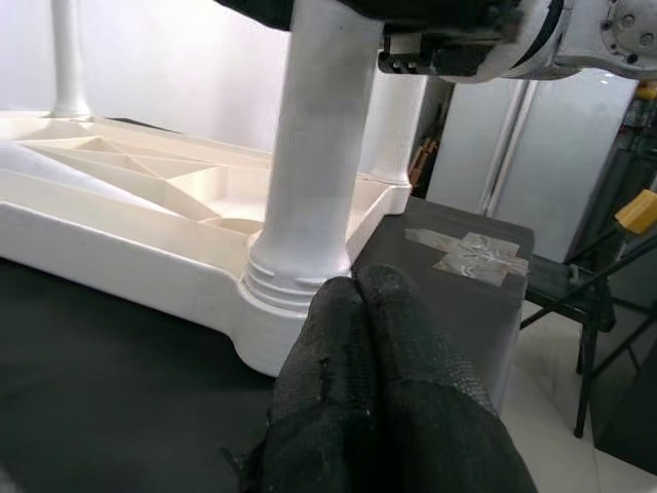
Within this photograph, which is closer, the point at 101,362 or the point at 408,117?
the point at 101,362

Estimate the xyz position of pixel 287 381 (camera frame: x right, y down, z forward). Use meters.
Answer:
(-0.007, 0.021, 0.066)

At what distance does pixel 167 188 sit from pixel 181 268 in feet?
0.386

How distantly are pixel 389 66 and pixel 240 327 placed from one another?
5.99 inches

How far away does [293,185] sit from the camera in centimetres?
19.2

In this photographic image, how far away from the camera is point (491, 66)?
195 millimetres

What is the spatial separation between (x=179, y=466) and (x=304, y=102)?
16.0cm

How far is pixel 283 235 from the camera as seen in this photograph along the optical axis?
20.1 cm

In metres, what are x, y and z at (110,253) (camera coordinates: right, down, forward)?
(-0.128, 0.004, 0.239)

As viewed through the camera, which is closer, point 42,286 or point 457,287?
point 42,286

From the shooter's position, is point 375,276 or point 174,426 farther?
point 174,426

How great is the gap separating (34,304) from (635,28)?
14.12 inches

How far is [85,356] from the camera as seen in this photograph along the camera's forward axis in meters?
0.216

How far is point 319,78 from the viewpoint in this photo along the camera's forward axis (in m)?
0.173

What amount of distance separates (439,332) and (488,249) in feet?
1.492

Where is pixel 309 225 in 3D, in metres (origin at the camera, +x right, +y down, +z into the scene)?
(-0.011, -0.010, 0.198)

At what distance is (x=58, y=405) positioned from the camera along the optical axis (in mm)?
187

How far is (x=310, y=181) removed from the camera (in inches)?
7.48

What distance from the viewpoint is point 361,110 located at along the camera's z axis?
18.6 cm

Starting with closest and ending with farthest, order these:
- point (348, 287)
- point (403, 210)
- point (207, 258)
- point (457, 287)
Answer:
point (348, 287)
point (207, 258)
point (457, 287)
point (403, 210)

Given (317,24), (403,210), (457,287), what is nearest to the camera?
(317,24)

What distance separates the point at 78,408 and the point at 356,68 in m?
0.194

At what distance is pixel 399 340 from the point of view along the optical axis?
2.65 inches
